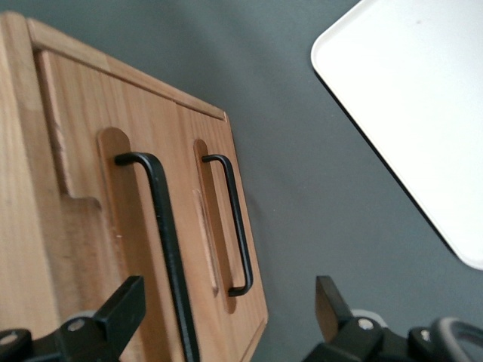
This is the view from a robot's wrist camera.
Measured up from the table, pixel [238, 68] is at 0.0 cm.
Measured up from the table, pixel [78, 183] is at 31.3 cm.
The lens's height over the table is 44.0 cm.
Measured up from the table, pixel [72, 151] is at 31.2 cm.
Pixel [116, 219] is 29.3 cm above the table.
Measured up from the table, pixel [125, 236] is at 28.8 cm.
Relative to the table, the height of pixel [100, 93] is 27.7 cm.
